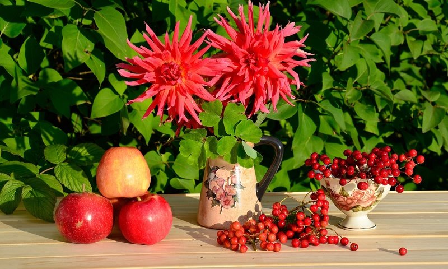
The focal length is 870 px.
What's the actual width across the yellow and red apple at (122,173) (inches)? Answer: I'd put it at 2.8in.
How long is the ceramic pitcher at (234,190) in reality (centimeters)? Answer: It's 15.3cm long.
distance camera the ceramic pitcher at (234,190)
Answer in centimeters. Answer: I'd say 116.1cm.
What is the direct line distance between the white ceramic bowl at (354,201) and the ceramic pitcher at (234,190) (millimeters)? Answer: Estimated: 161mm.
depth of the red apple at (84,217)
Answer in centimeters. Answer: I'd say 109.7cm.
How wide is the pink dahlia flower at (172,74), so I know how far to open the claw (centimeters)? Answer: About 13.8cm.
